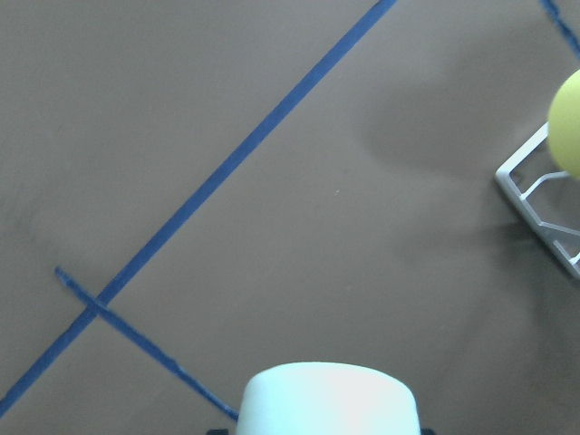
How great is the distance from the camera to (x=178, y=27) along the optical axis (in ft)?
0.951

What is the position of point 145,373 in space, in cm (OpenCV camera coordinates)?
(-11.4, 12.1, 33.2)

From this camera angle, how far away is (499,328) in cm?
37.1

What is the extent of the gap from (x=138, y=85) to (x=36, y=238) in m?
0.132

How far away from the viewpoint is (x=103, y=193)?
0.303 metres

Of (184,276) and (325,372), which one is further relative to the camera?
(184,276)

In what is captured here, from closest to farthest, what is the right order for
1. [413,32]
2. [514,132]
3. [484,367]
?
1. [413,32]
2. [514,132]
3. [484,367]

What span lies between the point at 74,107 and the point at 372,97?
0.213 metres

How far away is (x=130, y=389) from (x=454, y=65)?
14.01 inches

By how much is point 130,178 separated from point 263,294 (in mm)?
132

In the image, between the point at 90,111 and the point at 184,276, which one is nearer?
the point at 90,111

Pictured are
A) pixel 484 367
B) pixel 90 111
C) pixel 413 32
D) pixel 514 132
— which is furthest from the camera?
pixel 484 367

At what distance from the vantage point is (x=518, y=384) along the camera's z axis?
38.4 cm

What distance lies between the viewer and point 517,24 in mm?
323

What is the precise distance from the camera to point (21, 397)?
0.321 metres

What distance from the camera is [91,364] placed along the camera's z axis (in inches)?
12.77

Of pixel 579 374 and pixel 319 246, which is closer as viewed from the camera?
pixel 319 246

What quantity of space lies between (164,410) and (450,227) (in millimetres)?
276

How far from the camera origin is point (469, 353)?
14.59 inches

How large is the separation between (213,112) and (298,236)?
0.367 feet

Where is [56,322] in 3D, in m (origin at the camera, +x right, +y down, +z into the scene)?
(-0.175, 0.077, 0.315)

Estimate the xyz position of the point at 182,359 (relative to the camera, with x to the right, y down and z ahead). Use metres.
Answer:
(-0.085, 0.110, 0.334)

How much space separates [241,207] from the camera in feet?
1.046
